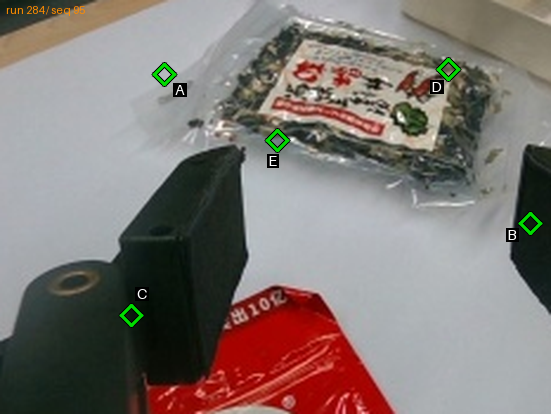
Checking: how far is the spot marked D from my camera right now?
39 cm
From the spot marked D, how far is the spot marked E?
16 cm
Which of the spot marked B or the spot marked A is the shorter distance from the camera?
the spot marked B
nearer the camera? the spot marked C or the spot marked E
the spot marked C
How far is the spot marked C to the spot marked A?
36 cm
